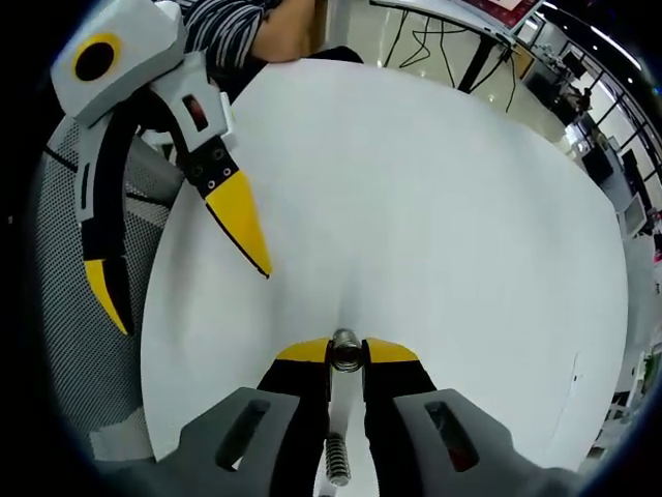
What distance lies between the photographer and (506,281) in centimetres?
17.8

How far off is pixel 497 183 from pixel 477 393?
0.789 ft

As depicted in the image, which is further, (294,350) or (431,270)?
(431,270)

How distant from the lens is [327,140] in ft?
0.699

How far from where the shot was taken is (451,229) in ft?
0.624

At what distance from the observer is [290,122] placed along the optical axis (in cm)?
22.0

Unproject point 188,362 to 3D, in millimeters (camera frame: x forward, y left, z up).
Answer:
(135, 130, -100)

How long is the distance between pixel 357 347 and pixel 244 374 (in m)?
0.102

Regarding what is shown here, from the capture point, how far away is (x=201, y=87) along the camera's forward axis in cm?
7.2

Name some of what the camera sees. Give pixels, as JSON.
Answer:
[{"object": "spring", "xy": [333, 456]}]

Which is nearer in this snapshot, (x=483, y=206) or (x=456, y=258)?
(x=456, y=258)

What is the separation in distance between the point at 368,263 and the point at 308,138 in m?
0.146

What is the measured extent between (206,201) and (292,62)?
0.356 metres

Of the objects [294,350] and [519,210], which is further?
[519,210]

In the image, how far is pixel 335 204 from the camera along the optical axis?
189 millimetres

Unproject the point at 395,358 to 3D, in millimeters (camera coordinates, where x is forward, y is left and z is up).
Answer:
(83, -24, -49)

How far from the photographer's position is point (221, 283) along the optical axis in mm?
160

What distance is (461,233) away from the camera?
0.623ft
